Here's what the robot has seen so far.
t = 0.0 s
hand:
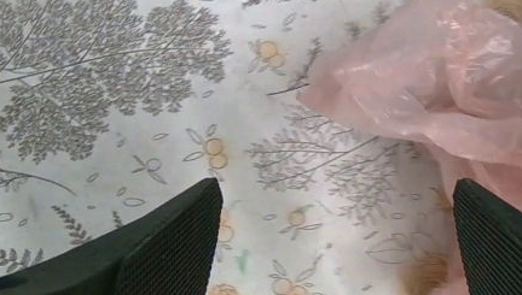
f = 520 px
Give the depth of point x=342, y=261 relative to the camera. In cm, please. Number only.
28.4
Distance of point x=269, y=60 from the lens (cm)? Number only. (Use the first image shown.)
28.8
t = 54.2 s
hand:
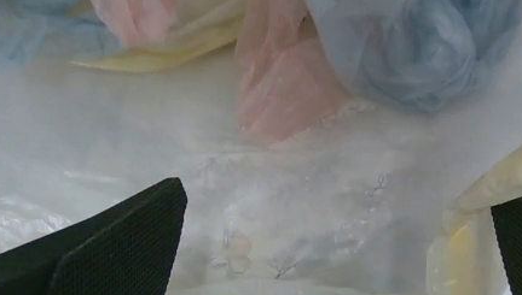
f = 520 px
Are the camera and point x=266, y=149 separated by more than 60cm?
no
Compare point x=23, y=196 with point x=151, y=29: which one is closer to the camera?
point x=151, y=29
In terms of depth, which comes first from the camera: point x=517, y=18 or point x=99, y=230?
point x=99, y=230
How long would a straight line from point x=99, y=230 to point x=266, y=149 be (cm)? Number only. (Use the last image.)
14.5
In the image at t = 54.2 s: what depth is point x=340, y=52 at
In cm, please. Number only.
21.4
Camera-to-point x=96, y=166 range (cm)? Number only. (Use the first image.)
27.8
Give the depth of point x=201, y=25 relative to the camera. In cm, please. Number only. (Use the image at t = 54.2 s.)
25.3
